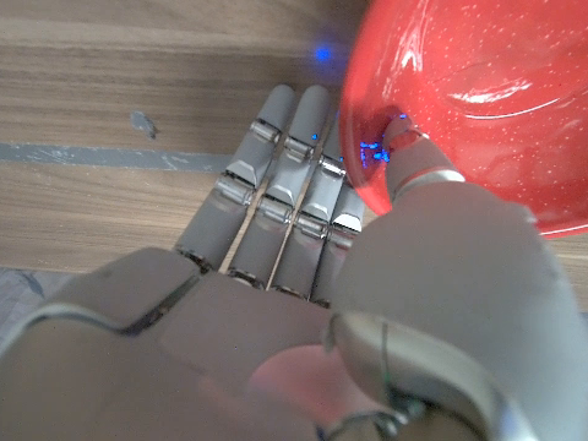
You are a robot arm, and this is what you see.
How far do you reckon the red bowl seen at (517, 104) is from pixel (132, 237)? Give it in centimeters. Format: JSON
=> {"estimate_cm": 34.0}
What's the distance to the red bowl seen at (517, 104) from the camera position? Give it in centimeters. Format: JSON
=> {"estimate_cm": 12.9}
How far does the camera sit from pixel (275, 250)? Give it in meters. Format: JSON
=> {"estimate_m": 0.106}
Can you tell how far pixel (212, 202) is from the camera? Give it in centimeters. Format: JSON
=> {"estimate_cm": 10.2}
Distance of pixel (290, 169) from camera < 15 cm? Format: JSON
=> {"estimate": true}
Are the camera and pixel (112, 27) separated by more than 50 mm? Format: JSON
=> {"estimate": true}
